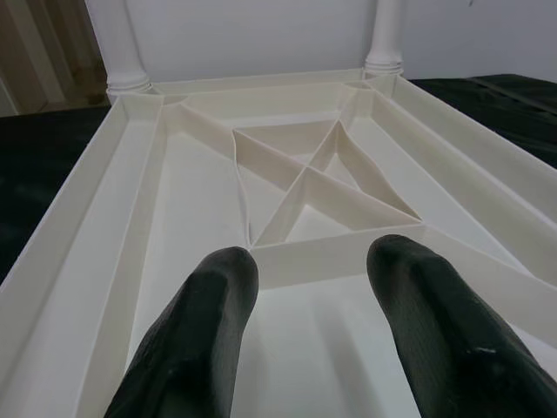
> Find the distance between point column 355, row 43 and the camera. Tell me briefly.
About 17 in.
> Could you work out the distance between point column 355, row 43 and point column 326, row 150? Tell me briefly.
Around 9 in, point to point.
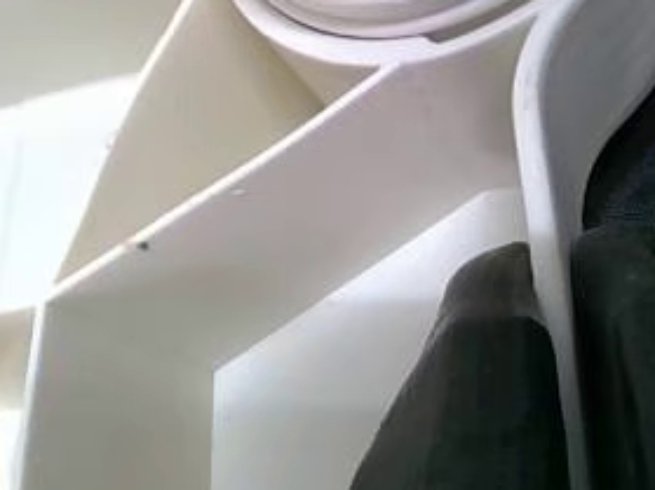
> Find the distance between point column 550, row 233 and the camera. Tell me briefly.
About 3 in.
> Could you work out the distance between point column 562, row 200 and point column 318, row 359? Tell me briefly.
Around 2 in, point to point.
